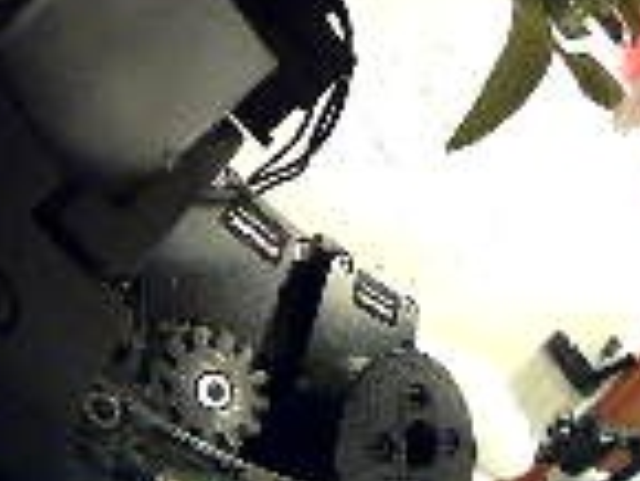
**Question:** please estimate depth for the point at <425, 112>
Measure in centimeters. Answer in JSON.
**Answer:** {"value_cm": 119.6}

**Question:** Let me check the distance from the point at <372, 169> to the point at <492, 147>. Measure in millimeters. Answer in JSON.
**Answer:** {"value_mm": 491}

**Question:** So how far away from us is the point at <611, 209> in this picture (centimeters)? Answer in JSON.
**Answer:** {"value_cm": 125.4}

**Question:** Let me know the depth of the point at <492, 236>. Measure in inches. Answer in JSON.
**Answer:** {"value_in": 50.3}

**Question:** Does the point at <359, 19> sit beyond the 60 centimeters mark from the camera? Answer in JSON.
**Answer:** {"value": true}

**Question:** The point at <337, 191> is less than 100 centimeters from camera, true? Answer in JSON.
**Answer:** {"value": false}

